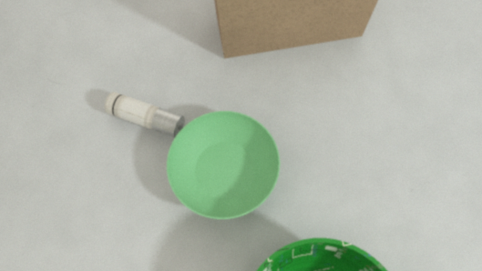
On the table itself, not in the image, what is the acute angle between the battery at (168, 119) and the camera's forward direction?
roughly 64°
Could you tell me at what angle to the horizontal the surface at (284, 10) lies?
roughly 90°
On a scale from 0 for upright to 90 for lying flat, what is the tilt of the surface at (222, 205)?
roughly 51°
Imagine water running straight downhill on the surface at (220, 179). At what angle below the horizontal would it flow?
roughly 0°
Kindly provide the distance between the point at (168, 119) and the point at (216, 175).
roughly 7 centimeters
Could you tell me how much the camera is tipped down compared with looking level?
roughly 68°
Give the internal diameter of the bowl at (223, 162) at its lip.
roughly 9 centimeters
